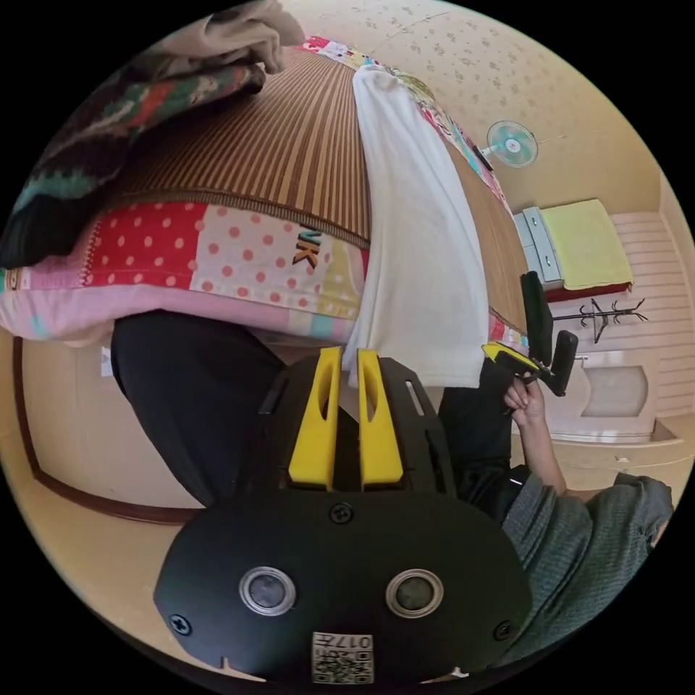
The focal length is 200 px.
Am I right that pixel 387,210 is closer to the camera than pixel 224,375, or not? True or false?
False.
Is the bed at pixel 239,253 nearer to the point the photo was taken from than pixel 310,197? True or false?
True.
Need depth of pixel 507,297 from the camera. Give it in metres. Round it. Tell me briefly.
Depth: 0.57 metres.
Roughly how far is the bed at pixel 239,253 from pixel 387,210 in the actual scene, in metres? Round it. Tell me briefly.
Estimated: 0.20 metres.
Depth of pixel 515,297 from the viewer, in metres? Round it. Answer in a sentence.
It's about 0.64 metres away.
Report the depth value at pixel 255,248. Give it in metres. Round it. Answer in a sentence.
I'd say 0.15 metres.
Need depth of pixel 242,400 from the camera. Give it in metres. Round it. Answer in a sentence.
I'd say 0.14 metres.
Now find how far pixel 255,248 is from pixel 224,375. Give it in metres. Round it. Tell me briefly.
Best guess: 0.11 metres.
